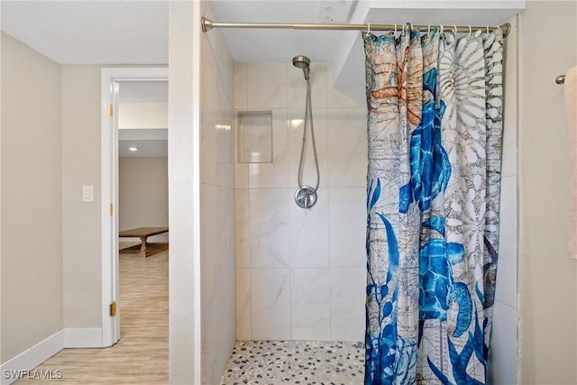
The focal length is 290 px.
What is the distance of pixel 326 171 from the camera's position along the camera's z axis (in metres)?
2.14

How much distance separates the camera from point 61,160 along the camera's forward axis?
7.00 ft

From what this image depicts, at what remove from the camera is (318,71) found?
2146 mm

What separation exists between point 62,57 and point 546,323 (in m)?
3.11

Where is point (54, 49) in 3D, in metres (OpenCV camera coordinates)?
(-1.55, -0.95, 1.91)

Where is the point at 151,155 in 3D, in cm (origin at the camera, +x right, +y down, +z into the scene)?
(-336, -91, 710)

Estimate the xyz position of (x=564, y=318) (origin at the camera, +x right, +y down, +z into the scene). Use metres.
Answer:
(1.02, 0.47, 1.07)

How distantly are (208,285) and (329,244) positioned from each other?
104 cm

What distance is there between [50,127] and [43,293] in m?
1.15

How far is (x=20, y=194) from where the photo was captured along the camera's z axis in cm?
181

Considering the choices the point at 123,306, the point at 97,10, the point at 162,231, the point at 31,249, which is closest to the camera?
the point at 97,10

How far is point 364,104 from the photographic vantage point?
216 cm

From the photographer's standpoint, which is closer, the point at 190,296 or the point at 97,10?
the point at 190,296

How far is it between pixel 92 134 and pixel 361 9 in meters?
2.02

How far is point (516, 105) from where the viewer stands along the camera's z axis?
126 centimetres

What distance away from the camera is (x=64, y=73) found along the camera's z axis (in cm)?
214

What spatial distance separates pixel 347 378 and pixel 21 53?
2809 mm

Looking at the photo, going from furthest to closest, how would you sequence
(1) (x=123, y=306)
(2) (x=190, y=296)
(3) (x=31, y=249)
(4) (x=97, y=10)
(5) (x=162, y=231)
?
(5) (x=162, y=231) → (1) (x=123, y=306) → (3) (x=31, y=249) → (4) (x=97, y=10) → (2) (x=190, y=296)

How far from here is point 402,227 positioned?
4.11 ft

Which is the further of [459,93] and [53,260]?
[53,260]

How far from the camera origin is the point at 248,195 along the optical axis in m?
2.15

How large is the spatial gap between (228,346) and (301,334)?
1.84 feet

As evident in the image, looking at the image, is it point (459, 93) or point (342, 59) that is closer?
point (459, 93)
